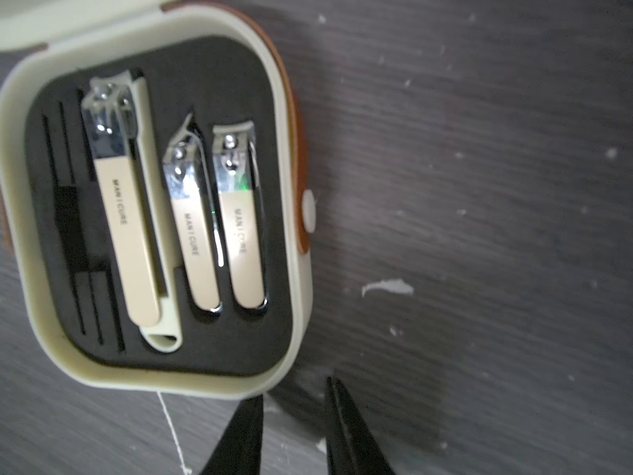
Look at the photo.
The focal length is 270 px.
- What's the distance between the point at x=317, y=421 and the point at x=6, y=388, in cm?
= 16.3
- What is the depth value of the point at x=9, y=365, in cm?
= 12.7
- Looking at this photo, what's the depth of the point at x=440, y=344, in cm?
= 8.6
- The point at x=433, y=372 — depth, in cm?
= 8.8
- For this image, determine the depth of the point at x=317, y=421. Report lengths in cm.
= 9.8
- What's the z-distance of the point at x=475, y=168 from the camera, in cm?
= 7.8
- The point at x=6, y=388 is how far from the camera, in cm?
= 13.0
